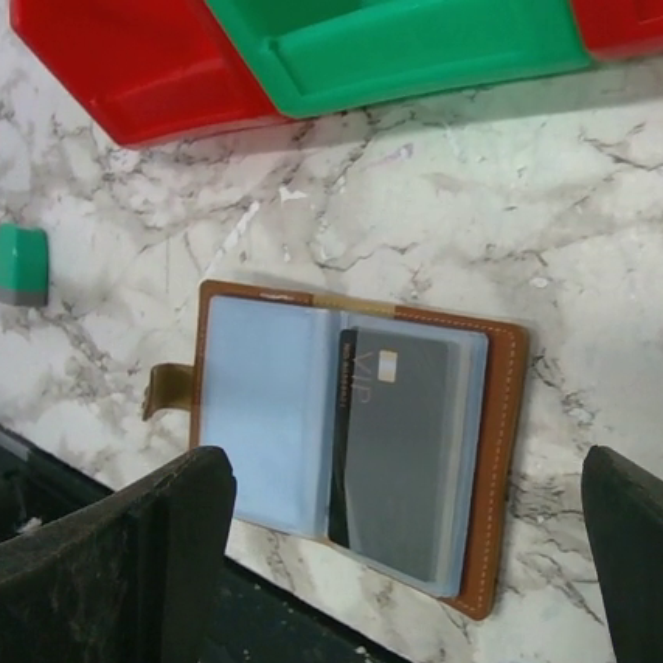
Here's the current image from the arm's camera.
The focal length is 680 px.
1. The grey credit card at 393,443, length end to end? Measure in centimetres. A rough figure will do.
9 centimetres.
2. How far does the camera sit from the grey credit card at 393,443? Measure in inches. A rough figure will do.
10 inches.
